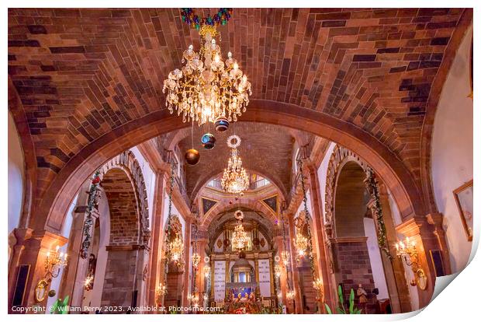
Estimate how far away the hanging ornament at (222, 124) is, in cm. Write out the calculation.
Endpoints: (222, 116), (222, 132)
Physical size ~ 25.9 cm
Apparent size = 132 - 116 = 16 px
Focal length ~ 300 px
Depth = focal length * physical size / apparent size = 300 * 25.9 / 16 = 485.6 cm
